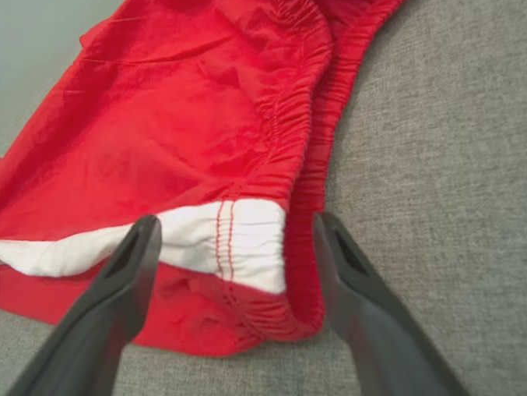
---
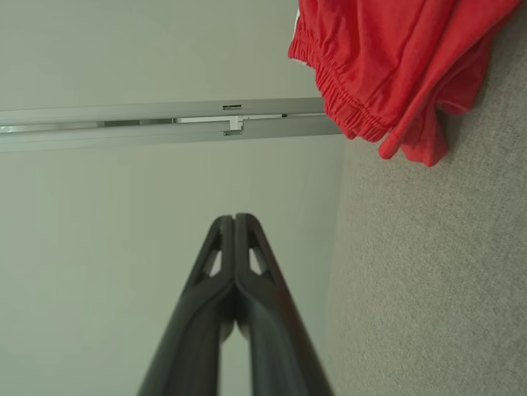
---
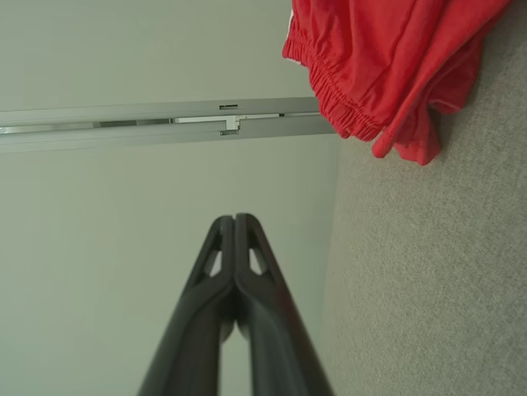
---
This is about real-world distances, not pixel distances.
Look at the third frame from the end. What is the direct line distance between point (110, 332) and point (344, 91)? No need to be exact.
125 mm
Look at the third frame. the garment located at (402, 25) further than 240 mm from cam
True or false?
false
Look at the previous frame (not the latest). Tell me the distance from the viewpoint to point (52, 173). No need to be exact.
682 mm
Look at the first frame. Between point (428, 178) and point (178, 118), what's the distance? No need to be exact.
120 mm
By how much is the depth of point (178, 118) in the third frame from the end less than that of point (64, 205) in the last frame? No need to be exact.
518 mm
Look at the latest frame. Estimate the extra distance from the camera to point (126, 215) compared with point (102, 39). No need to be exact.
135 mm
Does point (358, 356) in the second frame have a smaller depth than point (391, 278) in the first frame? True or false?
false
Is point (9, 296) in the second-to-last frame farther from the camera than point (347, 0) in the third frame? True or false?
true
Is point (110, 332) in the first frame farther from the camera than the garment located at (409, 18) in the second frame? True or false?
false
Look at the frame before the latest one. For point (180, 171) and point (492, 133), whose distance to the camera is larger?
point (180, 171)
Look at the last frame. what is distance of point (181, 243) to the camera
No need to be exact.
780 mm
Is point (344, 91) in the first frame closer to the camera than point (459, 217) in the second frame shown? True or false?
true
